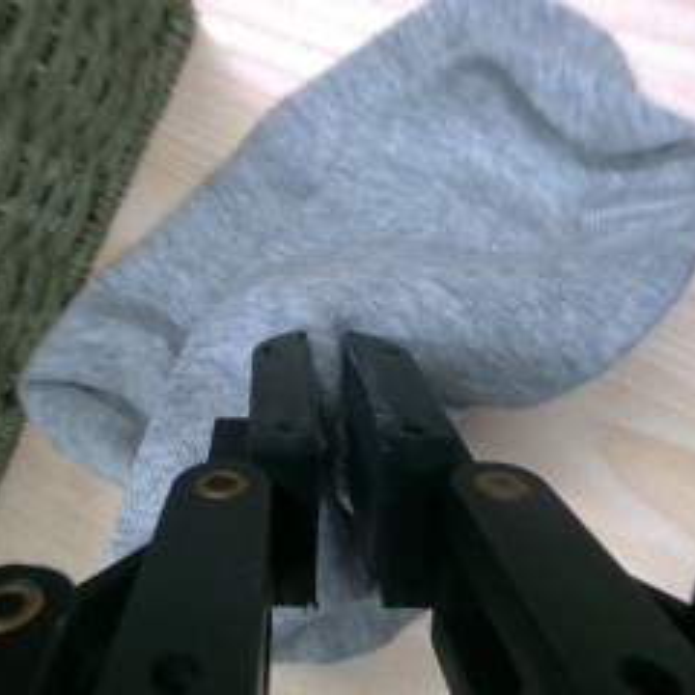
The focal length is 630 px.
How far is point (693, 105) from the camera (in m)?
0.14
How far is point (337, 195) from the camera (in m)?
0.15
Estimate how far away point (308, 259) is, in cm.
14.1
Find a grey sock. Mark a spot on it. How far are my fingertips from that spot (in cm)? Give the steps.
Where the fingertips would meet: at (320, 383), depth ≈ 11.2 cm
Grey sock: at (470, 218), depth ≈ 13.5 cm
Ahead = object depth − fingertip depth = 13.5 − 11.2 = 2.3 cm
Right of the fingertips ≈ 3.4 cm
Down from the fingertips ≈ -3.4 cm
Distance = √(ahead² + right² + down²) = √(2.3² + 3.4² + (-3.4)²) = 5.3 cm
